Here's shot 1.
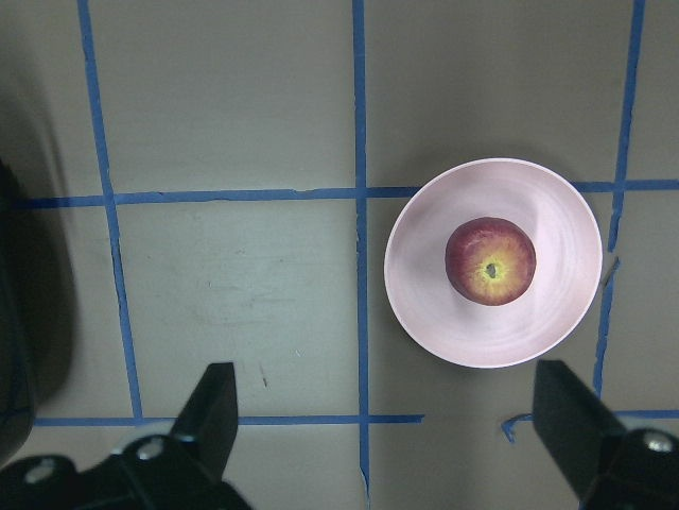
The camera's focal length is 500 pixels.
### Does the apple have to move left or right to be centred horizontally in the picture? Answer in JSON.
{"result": "left"}

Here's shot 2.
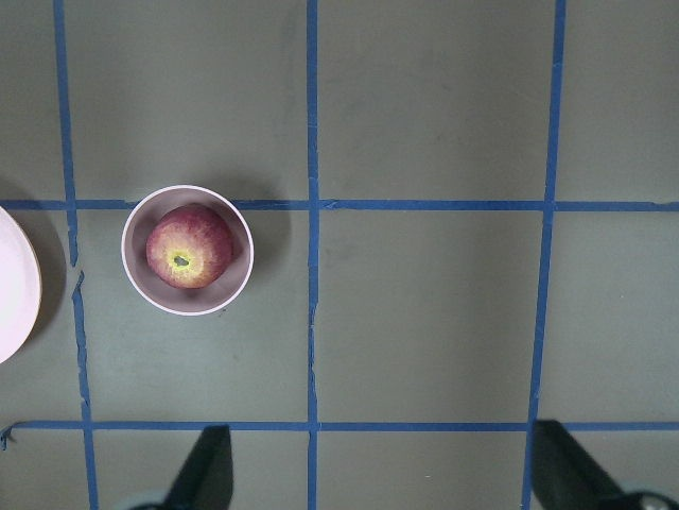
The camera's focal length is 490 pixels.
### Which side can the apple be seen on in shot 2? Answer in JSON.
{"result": "left"}

